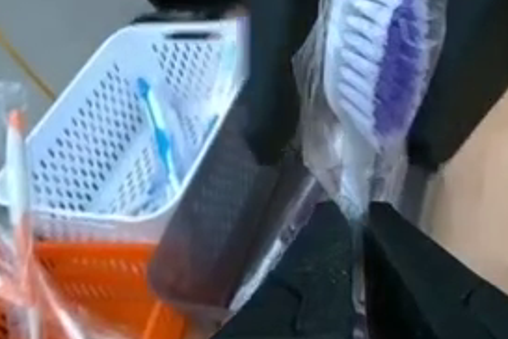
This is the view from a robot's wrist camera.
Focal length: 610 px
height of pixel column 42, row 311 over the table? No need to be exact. 5 centimeters.
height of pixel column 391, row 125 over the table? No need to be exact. 27 centimeters.
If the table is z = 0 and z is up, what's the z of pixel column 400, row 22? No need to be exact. 28 centimeters.
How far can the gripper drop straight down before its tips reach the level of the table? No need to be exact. 24 centimeters.
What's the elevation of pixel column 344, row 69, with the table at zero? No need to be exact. 27 centimeters.
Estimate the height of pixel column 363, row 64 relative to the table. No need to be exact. 27 centimeters.
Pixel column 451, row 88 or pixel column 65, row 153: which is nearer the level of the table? Pixel column 65, row 153.
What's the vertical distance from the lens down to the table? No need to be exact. 33 centimeters.
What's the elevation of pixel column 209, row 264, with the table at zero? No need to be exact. 3 centimeters.
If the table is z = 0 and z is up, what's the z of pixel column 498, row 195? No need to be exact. 0 centimeters.
